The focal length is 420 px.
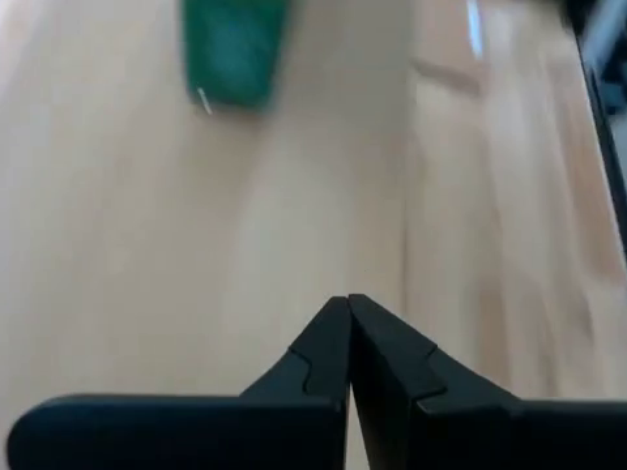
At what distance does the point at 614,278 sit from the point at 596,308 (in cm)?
4.4

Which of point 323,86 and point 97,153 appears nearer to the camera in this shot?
point 97,153

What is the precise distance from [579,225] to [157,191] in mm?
415

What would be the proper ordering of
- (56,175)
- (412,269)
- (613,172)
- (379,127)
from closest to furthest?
(56,175) < (379,127) < (412,269) < (613,172)

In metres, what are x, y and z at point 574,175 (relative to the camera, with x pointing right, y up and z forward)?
(0.276, 0.063, 0.452)

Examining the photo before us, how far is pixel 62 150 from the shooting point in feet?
0.585

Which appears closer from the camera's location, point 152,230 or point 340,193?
point 152,230

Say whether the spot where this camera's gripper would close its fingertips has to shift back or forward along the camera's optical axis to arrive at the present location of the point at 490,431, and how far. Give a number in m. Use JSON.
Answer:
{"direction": "back", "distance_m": 0.072}

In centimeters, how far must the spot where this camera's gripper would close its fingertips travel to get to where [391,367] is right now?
4.3

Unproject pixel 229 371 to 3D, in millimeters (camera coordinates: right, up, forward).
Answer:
(-33, -53, 162)

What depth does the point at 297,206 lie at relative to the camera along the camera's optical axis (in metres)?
0.194

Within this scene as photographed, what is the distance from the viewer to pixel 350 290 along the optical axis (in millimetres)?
186

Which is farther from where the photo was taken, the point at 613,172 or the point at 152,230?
the point at 613,172

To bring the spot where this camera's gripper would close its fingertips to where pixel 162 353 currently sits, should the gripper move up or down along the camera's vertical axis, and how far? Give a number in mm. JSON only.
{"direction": "down", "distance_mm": 25}

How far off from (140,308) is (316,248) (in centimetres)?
7.7

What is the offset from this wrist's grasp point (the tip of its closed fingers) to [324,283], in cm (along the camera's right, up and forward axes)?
(-0.3, -0.1, 7.5)

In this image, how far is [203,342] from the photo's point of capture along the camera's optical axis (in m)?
0.163

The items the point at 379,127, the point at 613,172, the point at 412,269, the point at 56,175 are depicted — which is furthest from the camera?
the point at 613,172

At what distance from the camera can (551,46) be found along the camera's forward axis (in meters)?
0.527

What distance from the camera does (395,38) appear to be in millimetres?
247

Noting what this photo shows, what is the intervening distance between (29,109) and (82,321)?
0.099m

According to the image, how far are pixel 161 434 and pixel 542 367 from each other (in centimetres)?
39.6

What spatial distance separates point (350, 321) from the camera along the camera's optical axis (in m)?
0.086

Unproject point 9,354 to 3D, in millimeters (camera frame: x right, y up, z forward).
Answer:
(-108, -43, 146)

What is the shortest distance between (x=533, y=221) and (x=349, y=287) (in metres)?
0.306

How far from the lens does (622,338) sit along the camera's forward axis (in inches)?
15.30

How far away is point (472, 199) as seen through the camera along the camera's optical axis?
409 mm
